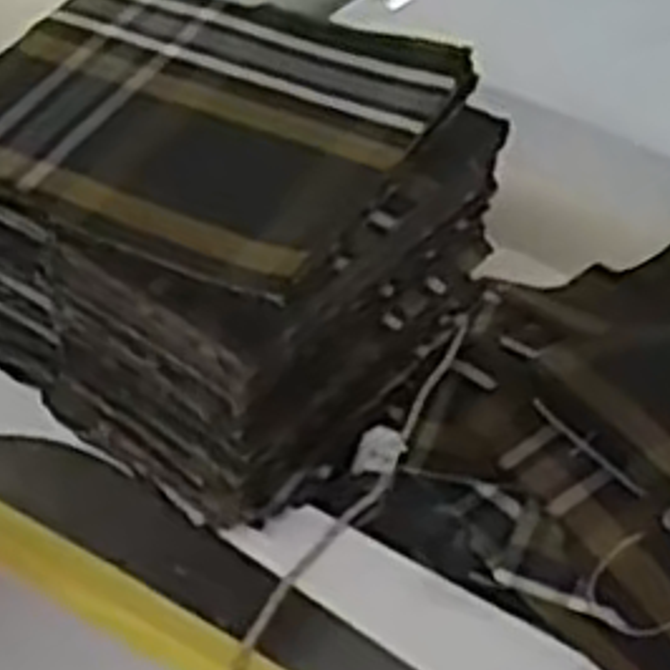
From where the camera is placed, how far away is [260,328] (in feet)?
1.58

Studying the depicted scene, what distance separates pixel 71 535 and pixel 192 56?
0.19 m

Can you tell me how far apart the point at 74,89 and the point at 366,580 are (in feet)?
0.70

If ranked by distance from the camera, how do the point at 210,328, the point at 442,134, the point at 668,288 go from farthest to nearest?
the point at 668,288 > the point at 442,134 > the point at 210,328

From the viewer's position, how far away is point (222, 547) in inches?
21.67

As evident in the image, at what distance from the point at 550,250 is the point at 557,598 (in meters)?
0.22

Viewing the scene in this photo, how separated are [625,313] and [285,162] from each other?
18.8 cm

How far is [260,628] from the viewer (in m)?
0.52

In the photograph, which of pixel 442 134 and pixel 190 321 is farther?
pixel 442 134

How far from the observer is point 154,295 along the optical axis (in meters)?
0.49

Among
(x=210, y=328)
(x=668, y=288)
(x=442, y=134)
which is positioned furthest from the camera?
(x=668, y=288)

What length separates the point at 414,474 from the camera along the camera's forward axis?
0.58 metres

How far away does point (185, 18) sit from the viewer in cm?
59.2

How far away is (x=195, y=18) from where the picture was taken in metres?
0.59

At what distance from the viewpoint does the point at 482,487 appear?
1.861ft

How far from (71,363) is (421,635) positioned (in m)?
0.17

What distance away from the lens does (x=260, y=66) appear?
0.57 meters

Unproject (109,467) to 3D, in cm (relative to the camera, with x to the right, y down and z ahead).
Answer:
(-8.8, 5.2, 57.4)

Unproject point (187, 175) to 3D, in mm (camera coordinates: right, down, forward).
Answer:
(-52, -56, 520)

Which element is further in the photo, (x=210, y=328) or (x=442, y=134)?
(x=442, y=134)

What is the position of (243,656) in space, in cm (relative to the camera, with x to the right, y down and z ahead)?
(-3.2, 11.2, 51.5)

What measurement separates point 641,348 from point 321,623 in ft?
0.57

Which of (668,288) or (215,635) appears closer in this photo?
(215,635)
